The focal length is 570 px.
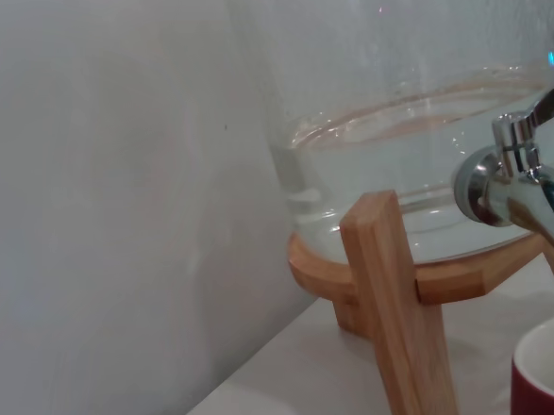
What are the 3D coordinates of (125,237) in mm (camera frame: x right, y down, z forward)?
(-93, 18, 351)

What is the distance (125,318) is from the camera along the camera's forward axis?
1.156 feet

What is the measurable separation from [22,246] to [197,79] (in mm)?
159

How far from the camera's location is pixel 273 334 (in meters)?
0.45

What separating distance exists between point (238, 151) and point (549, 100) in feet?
0.81

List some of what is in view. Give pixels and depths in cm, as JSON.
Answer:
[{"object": "faucet", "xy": [523, 190], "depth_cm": 20.8}]

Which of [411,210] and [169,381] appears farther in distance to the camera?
[169,381]

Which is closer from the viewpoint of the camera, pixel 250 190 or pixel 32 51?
pixel 32 51

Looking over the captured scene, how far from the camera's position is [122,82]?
347 millimetres

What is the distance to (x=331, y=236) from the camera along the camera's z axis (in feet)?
0.90

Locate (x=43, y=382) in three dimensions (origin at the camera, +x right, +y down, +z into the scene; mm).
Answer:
(-127, 95, 314)

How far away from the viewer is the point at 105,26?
338mm

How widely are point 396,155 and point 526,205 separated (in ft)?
0.18

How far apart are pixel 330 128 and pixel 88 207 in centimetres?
14.6

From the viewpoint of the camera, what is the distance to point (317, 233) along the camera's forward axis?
0.28 meters

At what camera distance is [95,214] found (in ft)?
1.10

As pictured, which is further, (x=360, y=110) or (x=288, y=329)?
(x=288, y=329)

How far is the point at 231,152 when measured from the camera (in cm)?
41.5
